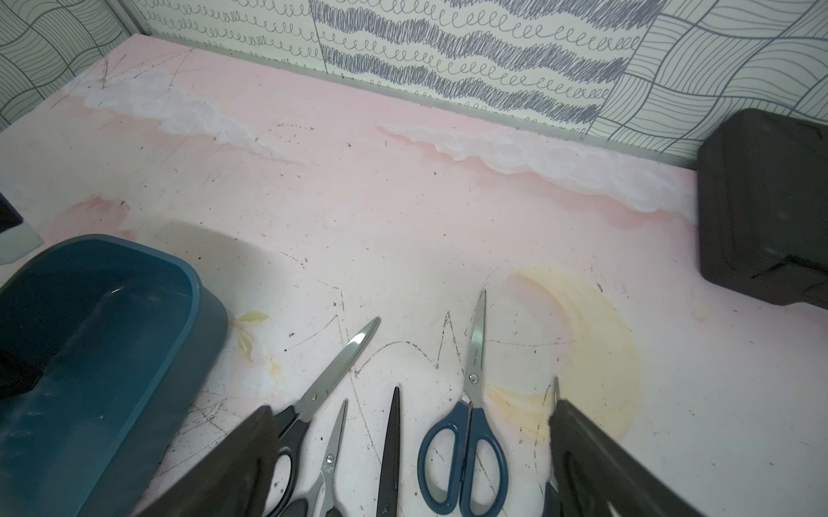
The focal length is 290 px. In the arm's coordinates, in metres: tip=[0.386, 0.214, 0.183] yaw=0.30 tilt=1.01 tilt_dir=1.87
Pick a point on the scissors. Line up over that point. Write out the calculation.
Scissors: at (467, 422)
Where the gripper would land: (410, 432)
Error right in the image ≈ 0.046 m
Error up in the image ≈ 0.007 m
Image right, in the arm's axes = (cos(yaw), sin(yaw)) = (cos(0.30), sin(0.30)) = (0.955, 0.296)
Image up, in the arm's axes = (-sin(yaw), cos(yaw)) = (-0.296, 0.955)
Move = error right × image right + error up × image up = 0.046 × (0.955, 0.296) + 0.007 × (-0.296, 0.955) = (0.042, 0.020) m
Target = tip + move = (0.386, 0.214) + (0.042, 0.020) = (0.428, 0.234) m
Distance to move = √(0.042² + 0.020²) = 0.047 m
Lined up to begin with (within 0.02 m)? 0.047 ≥ 0.02, so no
